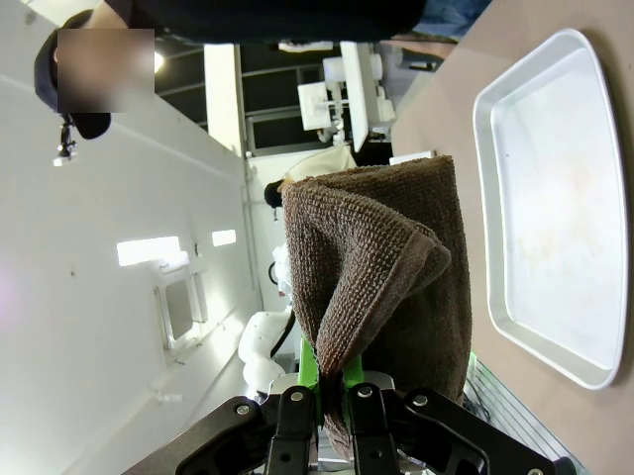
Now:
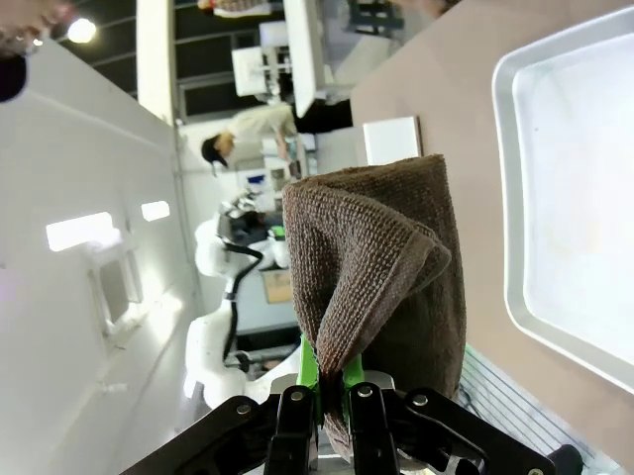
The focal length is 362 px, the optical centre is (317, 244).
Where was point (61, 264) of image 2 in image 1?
[129, 280]
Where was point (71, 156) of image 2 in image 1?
[143, 182]
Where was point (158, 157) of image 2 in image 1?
[226, 187]
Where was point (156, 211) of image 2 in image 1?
[223, 237]
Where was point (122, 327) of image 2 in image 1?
[183, 344]
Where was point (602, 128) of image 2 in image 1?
[549, 147]
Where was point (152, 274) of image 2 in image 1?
[217, 297]
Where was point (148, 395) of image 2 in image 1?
[202, 409]
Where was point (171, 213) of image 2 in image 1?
[238, 240]
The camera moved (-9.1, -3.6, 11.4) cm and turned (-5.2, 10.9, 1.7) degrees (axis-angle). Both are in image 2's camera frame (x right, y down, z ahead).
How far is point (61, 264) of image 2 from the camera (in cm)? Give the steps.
Same point in image 1: (129, 280)
Lens distortion: too large to triangulate
Depth by eye ≈ 208.3 cm
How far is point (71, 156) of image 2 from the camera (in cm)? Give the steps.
Same point in image 1: (143, 182)
Lens distortion: too large to triangulate
Depth by eye ≈ 234.7 cm
